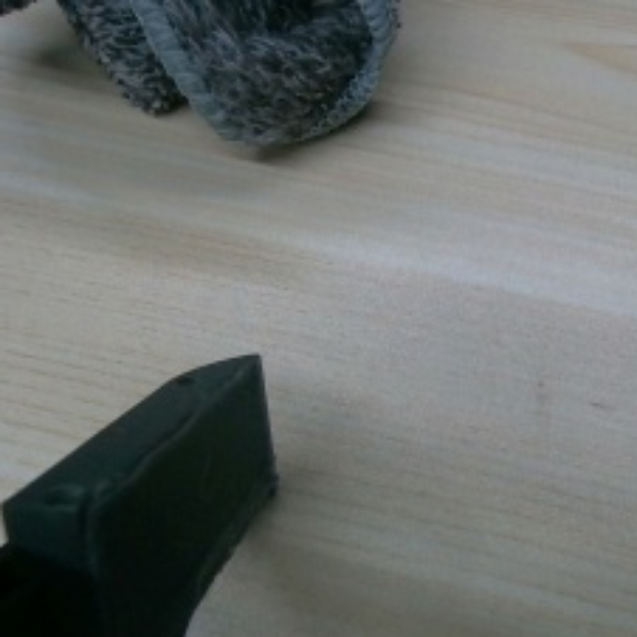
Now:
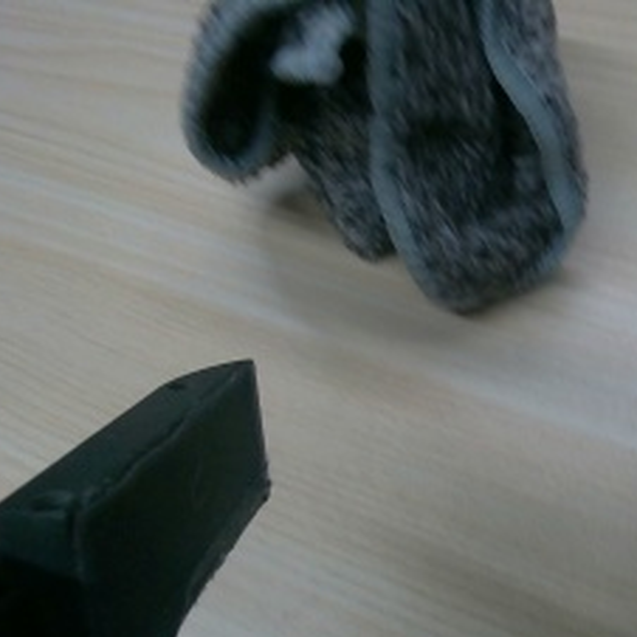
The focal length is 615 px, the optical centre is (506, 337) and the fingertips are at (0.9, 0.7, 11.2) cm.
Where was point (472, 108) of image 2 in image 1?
out of view
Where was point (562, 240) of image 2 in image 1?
[375, 57]
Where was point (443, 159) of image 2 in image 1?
out of view
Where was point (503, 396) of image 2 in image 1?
[326, 245]
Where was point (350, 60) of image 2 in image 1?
out of view
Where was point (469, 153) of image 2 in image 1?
out of view
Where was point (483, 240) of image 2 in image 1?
[272, 48]
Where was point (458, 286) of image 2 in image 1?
[248, 110]
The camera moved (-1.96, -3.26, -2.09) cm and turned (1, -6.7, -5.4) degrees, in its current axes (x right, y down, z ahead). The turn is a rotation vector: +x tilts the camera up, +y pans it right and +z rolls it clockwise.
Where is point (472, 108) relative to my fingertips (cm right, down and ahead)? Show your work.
Match in image 1: out of view, so can't triangulate
Depth by eye ≈ 12.6 cm
Right of the camera = (x - centre x) × depth / focal length = (472 - 506) × 12.6 / 615 = -0.7 cm
Down from the camera = (y - centre y) × depth / focal length = (108 - 337) × 12.6 / 615 = -4.7 cm
From the fingertips = (right, down, depth) - fingertips = (-0.7, -4.7, 12.6) - (0.9, 0.7, 11.2) = (-1.6, -5.4, 1.4) cm
If I closed now, would that point be between the fingertips? no
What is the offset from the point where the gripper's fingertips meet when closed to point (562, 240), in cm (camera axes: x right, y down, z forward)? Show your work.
Match in image 1: (375, 57)
Lens distortion: small
Without the rotation = (375, 57) rotated by (-1, 6.7, 5.4) degrees = (475, 67)
Parallax in y = 67 - 240 = -173 px
Pixels from centre = 67 - 337 = -270 px
Depth = (focal length × move down - pixels from centre × move ahead) / parallax = (615 × (-3.26) - (-270) × (-2.09)) / (-173) = (-2004.9 - 564.3) / (-173) = -2569.2 / (-173) = 14.9 cm
Right of the camera = (x - centre x) × depth / focal length = (562 - 506) × 14.9 / 615 = 1.4 cm
Down from the camera = (y - centre y) × depth / focal length = (240 - 337) × 14.9 / 615 = -2.4 cm
From the fingertips = (right, down, depth) - fingertips = (1.4, -2.4, 14.9) - (0.9, 0.7, 11.2) = (0.5, -3.1, 3.7) cm
If I closed now, would that point be between the fingertips? no
